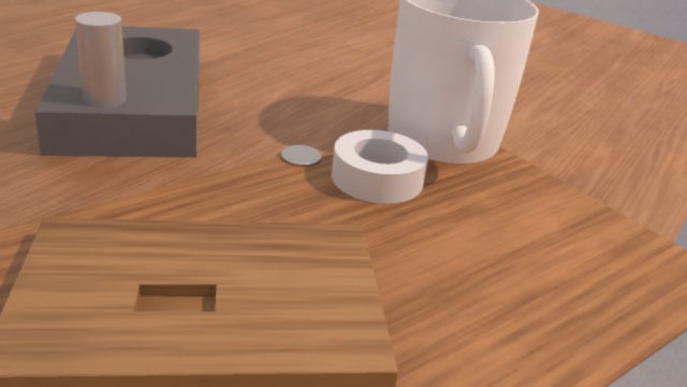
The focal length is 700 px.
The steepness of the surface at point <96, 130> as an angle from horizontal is 90 deg.
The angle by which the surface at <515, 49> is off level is 89 deg.
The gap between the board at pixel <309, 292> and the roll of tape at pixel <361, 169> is 0.040 m.
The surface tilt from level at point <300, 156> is 0 deg.
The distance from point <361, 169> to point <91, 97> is 0.161 m.
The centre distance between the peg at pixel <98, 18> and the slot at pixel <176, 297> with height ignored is 0.171 m.
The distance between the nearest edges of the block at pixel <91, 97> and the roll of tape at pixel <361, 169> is 0.082 m.
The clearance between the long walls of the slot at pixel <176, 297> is 0.018 m.
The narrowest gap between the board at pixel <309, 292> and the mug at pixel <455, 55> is 0.088 m.
